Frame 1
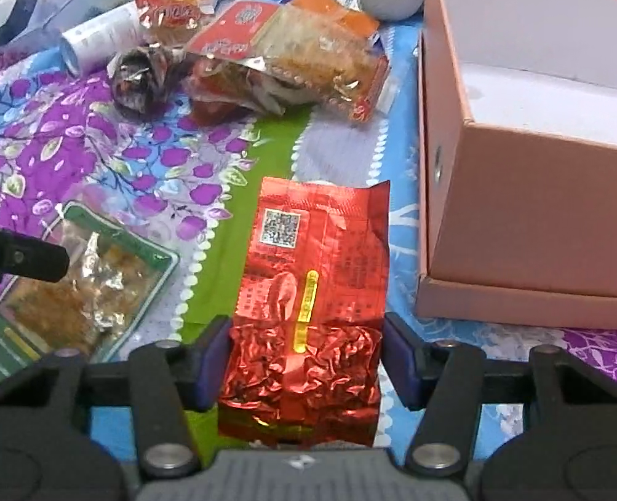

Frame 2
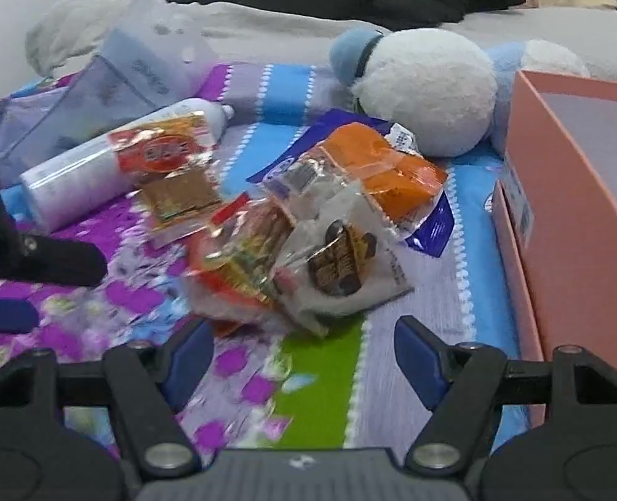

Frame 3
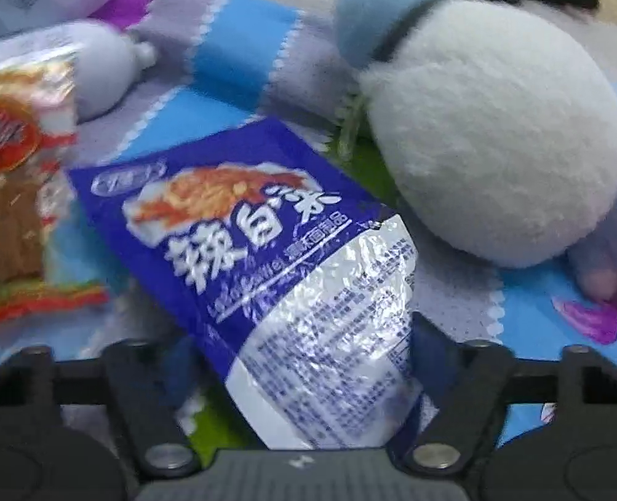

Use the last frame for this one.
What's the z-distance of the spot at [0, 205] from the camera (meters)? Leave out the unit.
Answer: 0.171
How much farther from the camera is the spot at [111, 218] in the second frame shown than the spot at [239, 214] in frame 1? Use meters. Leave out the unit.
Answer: 0.071
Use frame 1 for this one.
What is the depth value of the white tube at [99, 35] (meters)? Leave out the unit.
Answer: 0.421
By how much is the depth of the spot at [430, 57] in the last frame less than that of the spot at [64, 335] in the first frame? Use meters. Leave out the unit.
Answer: 0.032
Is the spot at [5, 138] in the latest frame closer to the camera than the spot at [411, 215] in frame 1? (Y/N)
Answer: Y
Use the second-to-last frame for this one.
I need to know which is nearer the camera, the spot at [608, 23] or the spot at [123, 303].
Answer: spot at [123, 303]
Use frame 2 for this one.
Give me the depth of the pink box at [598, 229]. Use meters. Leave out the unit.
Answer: 0.144
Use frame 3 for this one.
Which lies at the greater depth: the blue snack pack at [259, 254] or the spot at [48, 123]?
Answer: spot at [48, 123]
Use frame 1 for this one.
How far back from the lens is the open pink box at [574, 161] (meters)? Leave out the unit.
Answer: 0.148
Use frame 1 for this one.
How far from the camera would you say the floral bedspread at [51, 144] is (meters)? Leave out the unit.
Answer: 0.335
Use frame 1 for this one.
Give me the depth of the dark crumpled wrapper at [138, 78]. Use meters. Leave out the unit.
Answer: 0.355
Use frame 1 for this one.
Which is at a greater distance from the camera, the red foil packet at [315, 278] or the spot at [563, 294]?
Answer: spot at [563, 294]
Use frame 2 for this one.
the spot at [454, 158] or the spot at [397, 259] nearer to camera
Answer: spot at [397, 259]
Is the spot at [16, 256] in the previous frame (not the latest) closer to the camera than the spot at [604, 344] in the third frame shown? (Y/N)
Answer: Y
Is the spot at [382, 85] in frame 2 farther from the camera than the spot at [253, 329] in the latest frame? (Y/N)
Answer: Y
